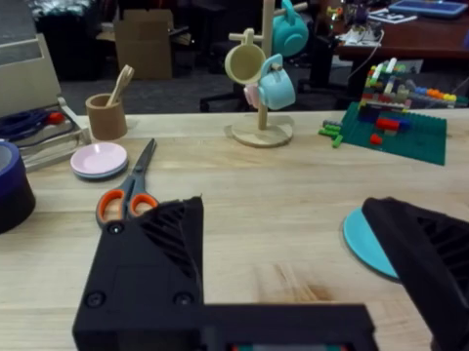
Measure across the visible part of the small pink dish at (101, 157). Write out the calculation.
True size ≈ 7.9 cm
Opposite edges: (71, 158), (126, 158)
Apparent size = 126 - 71 = 55 px
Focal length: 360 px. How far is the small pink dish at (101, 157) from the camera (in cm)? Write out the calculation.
Depth = focal length · true size / apparent size = 360 · 7.9 / 55 = 51.7 cm
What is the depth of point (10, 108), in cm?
55.6
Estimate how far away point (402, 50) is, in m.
1.34
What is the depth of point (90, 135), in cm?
60.5
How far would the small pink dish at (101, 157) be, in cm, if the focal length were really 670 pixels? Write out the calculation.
Depth = focal length · true size / apparent size = 670 · 7.9 / 55 = 96.2 cm
